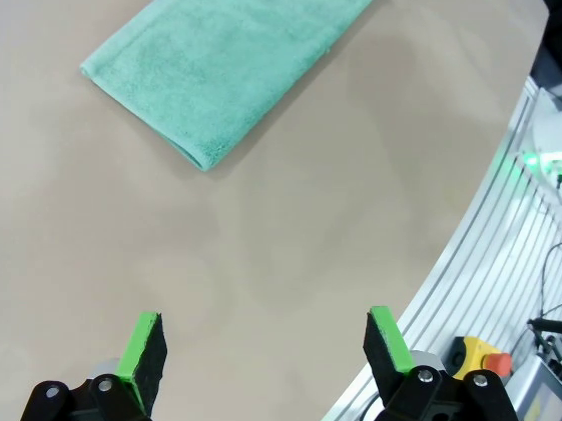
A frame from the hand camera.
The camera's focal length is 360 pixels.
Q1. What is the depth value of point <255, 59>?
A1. 34.2cm

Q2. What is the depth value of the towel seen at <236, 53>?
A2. 33.7cm

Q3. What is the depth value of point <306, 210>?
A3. 34.2cm

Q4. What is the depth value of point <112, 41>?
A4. 30.3cm

